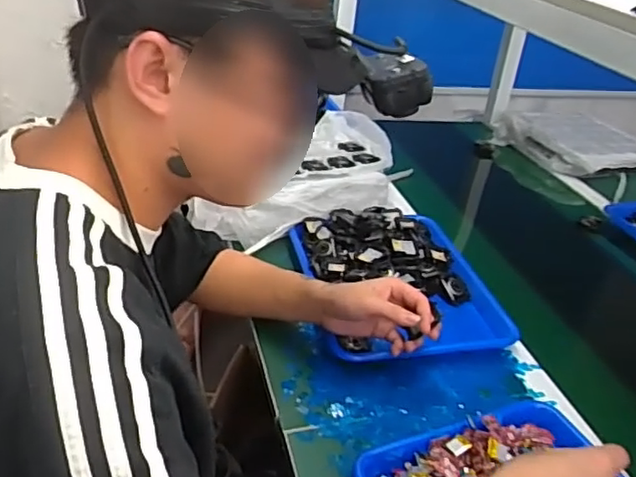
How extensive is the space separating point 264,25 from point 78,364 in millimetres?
258

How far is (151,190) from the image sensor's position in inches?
19.49

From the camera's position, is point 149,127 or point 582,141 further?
point 582,141

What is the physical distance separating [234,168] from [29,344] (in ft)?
0.661

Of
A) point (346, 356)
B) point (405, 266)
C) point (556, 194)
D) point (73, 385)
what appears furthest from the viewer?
point (556, 194)

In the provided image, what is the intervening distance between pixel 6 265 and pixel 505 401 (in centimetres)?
52.8

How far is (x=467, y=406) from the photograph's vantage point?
26.74 inches

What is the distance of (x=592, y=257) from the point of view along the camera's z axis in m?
1.113

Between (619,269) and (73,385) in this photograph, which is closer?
(73,385)

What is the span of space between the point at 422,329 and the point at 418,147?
3.189 feet

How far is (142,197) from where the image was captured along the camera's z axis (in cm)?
49.6

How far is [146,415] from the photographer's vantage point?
1.231 ft

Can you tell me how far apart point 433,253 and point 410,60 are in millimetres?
417

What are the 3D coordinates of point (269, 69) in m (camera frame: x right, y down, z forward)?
(-0.036, -0.123, 0.449)

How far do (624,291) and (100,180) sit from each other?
891 mm

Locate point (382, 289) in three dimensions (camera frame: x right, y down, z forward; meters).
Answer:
(0.070, 0.056, 0.672)

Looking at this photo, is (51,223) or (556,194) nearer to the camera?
(51,223)

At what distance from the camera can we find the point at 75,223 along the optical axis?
1.401 feet

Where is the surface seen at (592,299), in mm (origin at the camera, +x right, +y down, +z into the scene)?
(522, 115, 1154)

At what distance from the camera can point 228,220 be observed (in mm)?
887

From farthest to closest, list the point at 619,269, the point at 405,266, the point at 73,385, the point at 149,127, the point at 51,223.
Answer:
1. the point at 619,269
2. the point at 405,266
3. the point at 149,127
4. the point at 51,223
5. the point at 73,385

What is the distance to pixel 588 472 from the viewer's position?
1.411 ft

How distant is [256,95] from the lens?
45.4 cm
